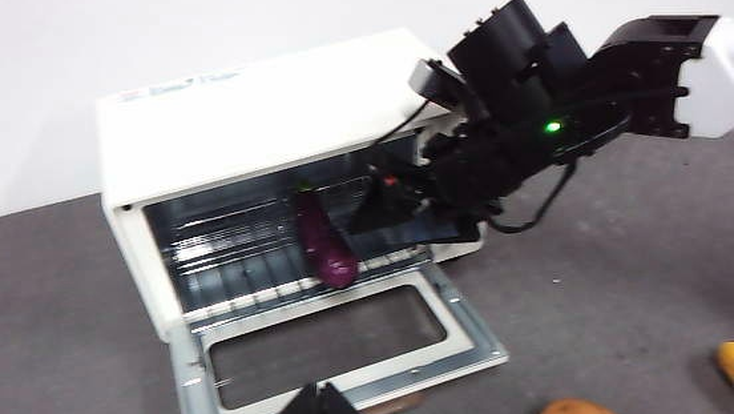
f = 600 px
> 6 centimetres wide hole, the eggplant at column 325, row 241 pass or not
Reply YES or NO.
YES
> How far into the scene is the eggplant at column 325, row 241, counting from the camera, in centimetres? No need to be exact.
57 centimetres or so.
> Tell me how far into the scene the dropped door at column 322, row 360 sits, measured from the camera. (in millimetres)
About 619 millimetres from the camera.
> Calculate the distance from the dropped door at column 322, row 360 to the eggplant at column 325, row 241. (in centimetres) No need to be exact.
Straight line: 13 centimetres.
